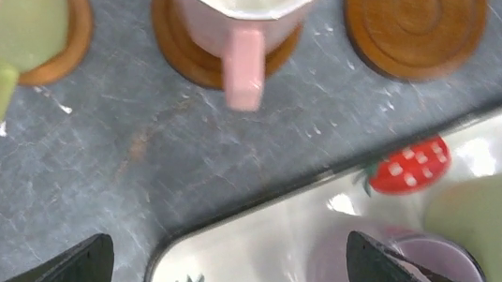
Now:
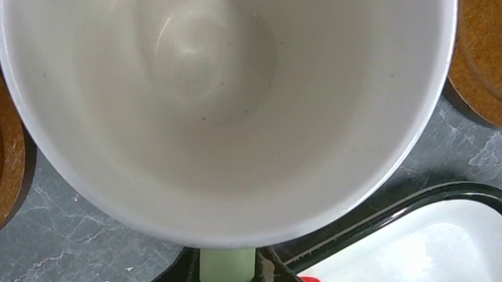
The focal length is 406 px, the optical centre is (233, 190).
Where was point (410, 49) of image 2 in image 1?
out of view
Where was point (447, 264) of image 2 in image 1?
out of view
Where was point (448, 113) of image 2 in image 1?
out of view
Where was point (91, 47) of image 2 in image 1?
out of view
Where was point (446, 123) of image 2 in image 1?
out of view
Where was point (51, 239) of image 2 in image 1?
[292, 96]
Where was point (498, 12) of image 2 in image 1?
out of view
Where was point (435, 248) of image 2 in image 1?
out of view
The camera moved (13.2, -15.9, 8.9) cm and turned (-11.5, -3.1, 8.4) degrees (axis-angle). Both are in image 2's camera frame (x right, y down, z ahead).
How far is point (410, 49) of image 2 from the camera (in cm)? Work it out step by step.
Same point in image 1: out of view, so can't triangulate
Depth ~ 8.1 cm
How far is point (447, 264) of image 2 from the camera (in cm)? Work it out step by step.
Same point in image 1: out of view, so can't triangulate
Depth ~ 20.1 cm
